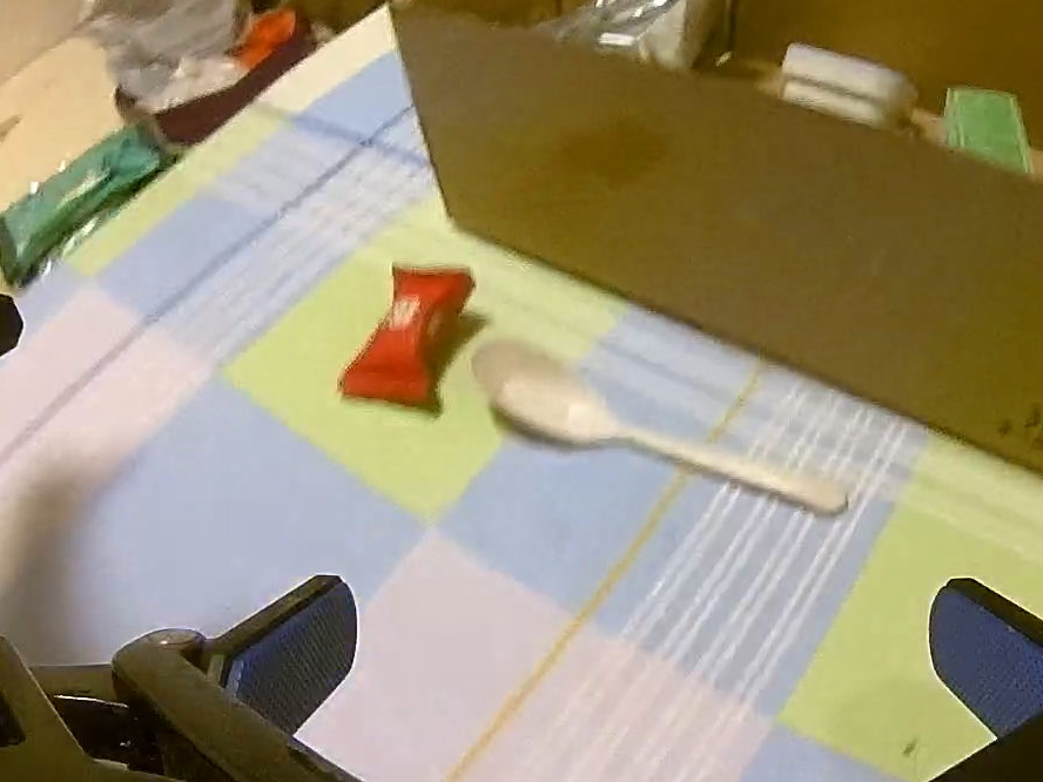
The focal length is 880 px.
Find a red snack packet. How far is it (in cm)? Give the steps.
Pixel: (395, 370)
Edge pixels: (383, 400), (429, 269)
Size in the image = sqrt((429 - 383)^2 + (400 - 269)^2) = 139 px
Actual size ≈ 6.0 cm
Depth = focal length * actual size / size in the image = 880 * 6.0 / 139 = 38.0 cm
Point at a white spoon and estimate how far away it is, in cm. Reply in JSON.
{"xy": [531, 391], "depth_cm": 35.6}
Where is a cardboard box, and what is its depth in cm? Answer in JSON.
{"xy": [1014, 311], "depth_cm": 26.6}
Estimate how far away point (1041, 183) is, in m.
0.23
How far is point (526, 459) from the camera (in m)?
0.34
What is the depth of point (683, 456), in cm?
33.3
